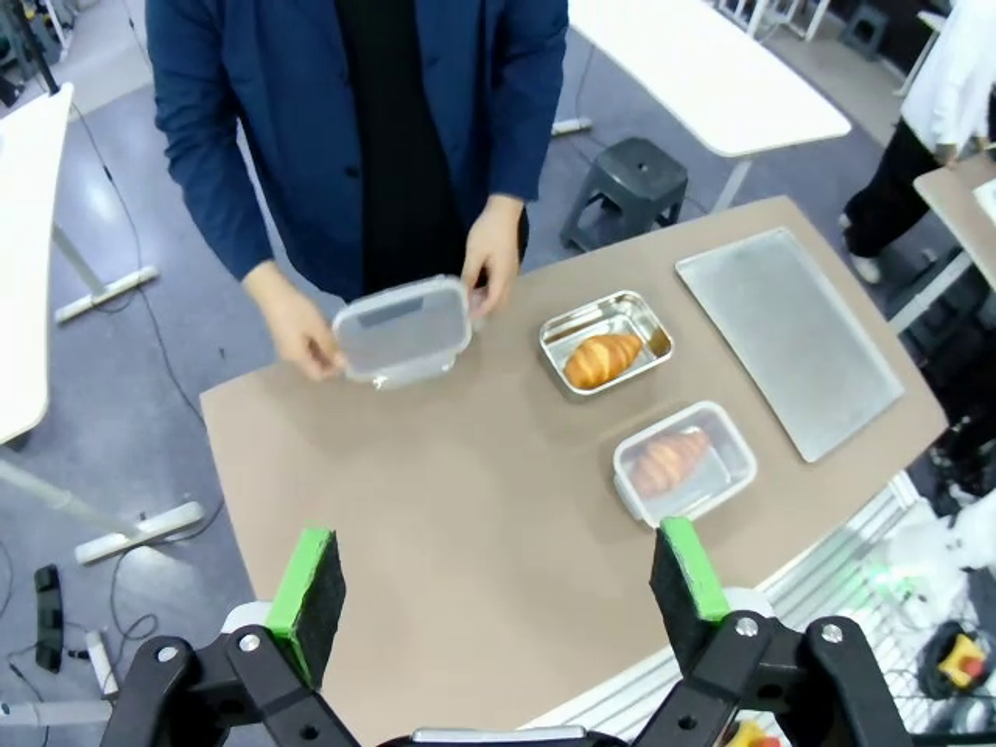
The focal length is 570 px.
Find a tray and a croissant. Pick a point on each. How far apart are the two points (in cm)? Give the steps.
Tray: at (620, 312), depth ≈ 86.9 cm
Croissant: at (603, 357), depth ≈ 79.0 cm
Difference across the image ≈ 8.6 cm
Depth difference = 86.9 - 79.0 = 7.9 cm
Total distance = √(difference across the image² + depth difference²) = √(8.6² + 7.9²) = 11.7 cm
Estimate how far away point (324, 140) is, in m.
0.635
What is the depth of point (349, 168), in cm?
67.7
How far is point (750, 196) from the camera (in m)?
2.305
